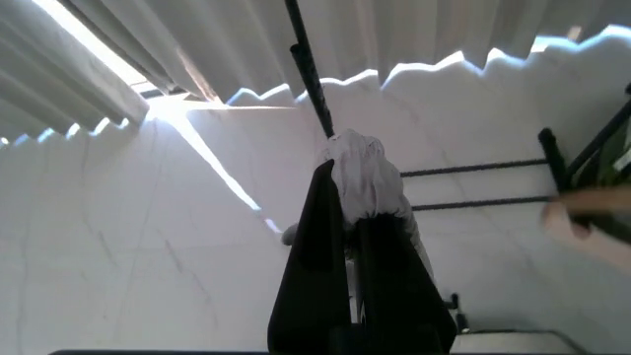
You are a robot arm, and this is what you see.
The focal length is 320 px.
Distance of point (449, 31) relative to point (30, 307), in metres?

2.12 m

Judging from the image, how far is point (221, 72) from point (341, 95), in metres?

I'd say 0.59 m.

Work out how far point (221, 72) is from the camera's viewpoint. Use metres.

The depth is 1.52 m.

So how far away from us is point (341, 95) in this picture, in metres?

1.50 m.

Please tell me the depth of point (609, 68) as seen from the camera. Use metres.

Maybe 1.24 m.

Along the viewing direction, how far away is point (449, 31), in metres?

Approximately 1.29 m.

